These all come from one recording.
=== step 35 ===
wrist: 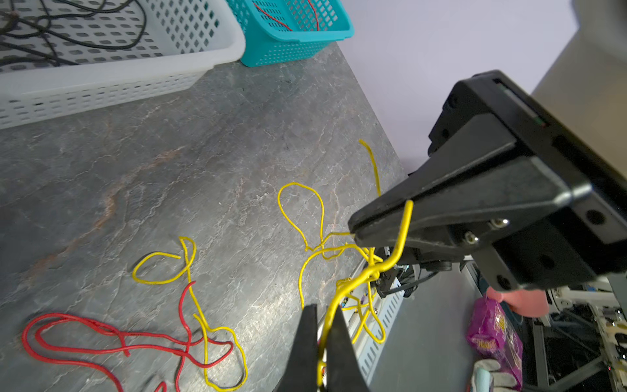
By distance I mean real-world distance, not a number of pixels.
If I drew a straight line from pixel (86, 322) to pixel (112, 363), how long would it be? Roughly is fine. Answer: My estimate is 0.04m.
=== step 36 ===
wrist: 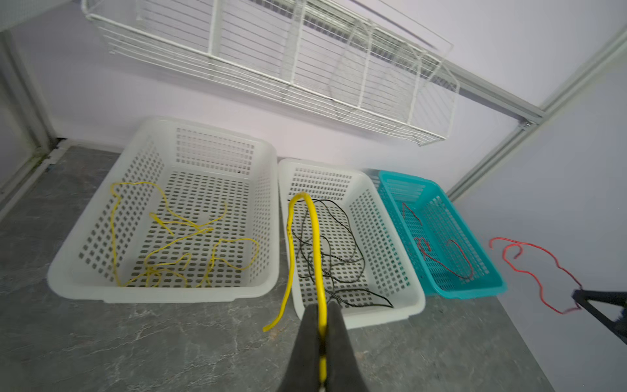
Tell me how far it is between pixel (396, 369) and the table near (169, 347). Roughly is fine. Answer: Straight line: 0.40m.
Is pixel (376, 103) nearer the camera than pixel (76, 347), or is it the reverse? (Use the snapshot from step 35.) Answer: It looks like pixel (76, 347) is nearer.
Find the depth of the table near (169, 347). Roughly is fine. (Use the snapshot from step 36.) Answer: Estimated at 0.32m.
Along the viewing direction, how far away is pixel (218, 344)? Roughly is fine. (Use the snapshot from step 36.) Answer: 0.35m.
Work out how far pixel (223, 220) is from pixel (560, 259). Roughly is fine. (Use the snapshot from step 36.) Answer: 0.88m or so.
